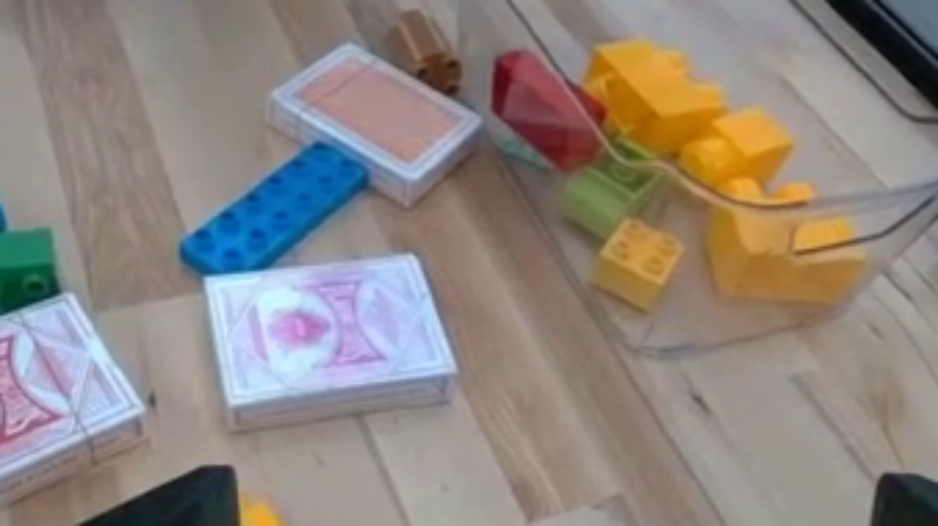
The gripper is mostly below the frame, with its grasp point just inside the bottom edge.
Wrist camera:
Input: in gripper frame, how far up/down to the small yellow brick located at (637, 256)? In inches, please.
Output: down 1.9 in
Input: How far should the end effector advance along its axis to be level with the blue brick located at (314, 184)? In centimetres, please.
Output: 33.3 cm
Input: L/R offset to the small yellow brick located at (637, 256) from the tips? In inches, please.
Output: right 2.4 in
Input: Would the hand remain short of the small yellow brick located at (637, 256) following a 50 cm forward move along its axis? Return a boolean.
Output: false
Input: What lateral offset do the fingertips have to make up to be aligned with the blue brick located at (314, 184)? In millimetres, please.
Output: left 89 mm
